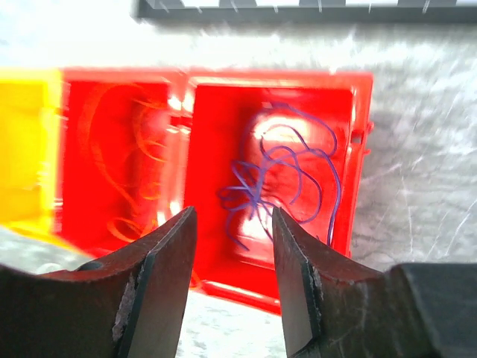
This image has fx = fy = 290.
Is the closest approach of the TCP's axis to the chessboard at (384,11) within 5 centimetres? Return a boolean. false
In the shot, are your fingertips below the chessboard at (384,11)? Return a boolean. True.
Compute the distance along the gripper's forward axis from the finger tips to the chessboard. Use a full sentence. Measured along the approach axis, the fingertips are short of the chessboard by 14.3 centimetres.
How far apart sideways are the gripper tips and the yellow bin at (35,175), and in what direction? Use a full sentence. Laterally, the yellow bin lies away from the gripper tips by 24.4 centimetres to the left.
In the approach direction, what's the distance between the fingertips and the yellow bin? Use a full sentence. The yellow bin lies ahead of the gripper tips, along the gripper axis, by 13.8 centimetres.
